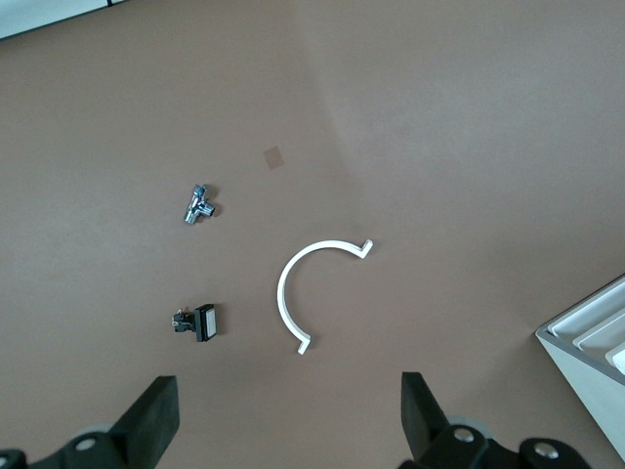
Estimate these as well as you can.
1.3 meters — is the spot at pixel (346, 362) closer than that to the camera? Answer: yes
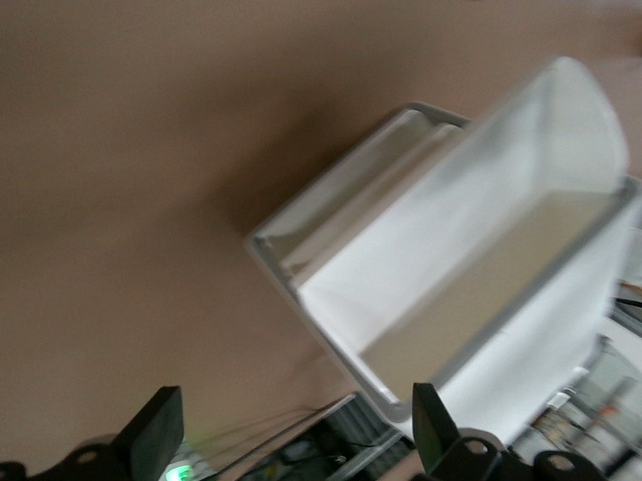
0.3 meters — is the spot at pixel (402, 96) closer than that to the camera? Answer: no
